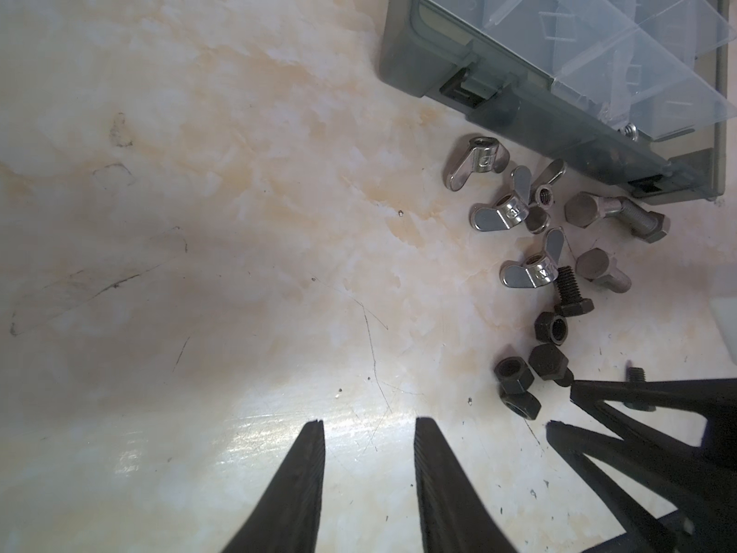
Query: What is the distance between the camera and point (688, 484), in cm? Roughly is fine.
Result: 13 cm.
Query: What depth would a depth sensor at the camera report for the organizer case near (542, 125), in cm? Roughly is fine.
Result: 19 cm.
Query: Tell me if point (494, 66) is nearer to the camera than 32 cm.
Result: Yes.
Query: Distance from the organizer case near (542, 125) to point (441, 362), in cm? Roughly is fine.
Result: 15 cm.
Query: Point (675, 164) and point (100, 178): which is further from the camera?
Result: Point (675, 164).
